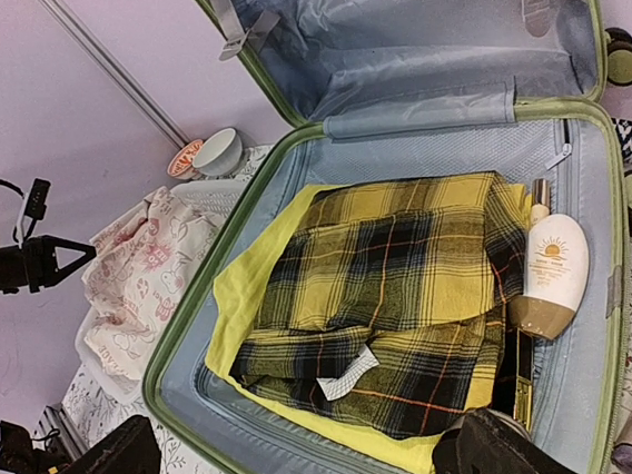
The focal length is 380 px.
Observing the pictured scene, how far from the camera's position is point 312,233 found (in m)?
0.387

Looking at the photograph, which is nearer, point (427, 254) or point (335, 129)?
point (427, 254)

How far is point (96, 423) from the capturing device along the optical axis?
546 mm

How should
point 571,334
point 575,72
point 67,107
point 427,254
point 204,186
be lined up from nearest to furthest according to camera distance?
point 571,334 → point 427,254 → point 575,72 → point 204,186 → point 67,107

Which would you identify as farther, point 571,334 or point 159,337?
point 159,337

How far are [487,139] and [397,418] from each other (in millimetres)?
288

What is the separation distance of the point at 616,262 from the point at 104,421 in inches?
28.93

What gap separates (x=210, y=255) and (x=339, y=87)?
0.315 meters

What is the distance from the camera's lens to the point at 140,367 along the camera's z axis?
42.1 centimetres

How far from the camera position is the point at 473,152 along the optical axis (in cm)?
36.6

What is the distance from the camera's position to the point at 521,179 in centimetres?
32.9

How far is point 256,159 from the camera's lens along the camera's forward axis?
0.790 meters

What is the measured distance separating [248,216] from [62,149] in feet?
1.780

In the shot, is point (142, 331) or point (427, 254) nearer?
point (427, 254)

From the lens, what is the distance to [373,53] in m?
0.499

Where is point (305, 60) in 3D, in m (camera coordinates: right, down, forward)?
(-0.014, -0.263, 0.526)

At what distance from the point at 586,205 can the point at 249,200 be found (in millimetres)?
380

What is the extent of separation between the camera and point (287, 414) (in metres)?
0.310

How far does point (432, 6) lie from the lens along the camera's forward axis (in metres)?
0.386

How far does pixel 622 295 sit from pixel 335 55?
0.482m

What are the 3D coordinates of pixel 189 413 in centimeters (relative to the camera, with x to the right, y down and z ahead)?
(-12.3, 17.3, 33.1)

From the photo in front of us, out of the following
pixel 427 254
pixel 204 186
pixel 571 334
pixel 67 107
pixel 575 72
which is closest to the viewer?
pixel 571 334

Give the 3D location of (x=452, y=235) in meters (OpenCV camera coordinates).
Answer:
(0.108, -0.002, 0.288)
